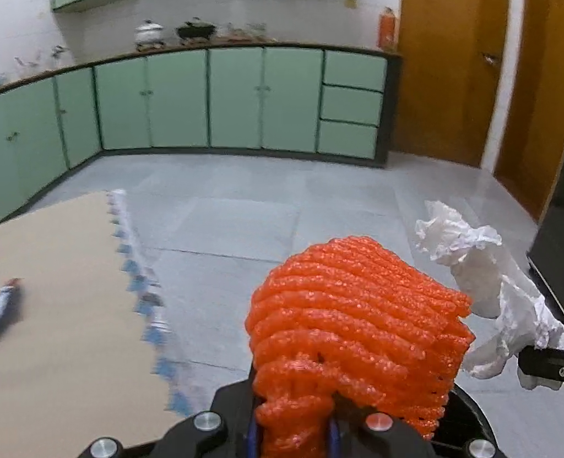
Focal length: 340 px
Where along the depth axis is the black-lined trash bin at column 472, row 417, counting from the camera?
A) 2 inches
B) 5 inches
C) 9 inches
D) 16 inches
=> D
How far is the white bag at column 483, row 290 located from pixel column 302, row 109?
A) 47 inches
B) 83 inches
=> B
Is the separation between pixel column 126, row 11 and the camera under 39 inches?
A) Yes
B) No
=> B
Report the depth value at the tan cloth at column 53, row 301.
A) 18 inches
B) 11 inches
=> B
Is the distance from the camera to the white bag at column 483, row 290 greater than the distance to pixel column 419, row 317?
A) Yes
B) No
=> A
Which one is closer up, pixel column 74, row 72 or pixel column 470, row 285?
A) pixel column 470, row 285
B) pixel column 74, row 72
=> A
Distance of pixel column 427, row 164 from camera < 220 inches?
A) Yes
B) No
=> A
Any idea how far the tan cloth at column 53, row 301 is from the black-lined trash bin at column 472, row 417?
A) 23 inches
B) 6 inches
C) 12 inches
=> A
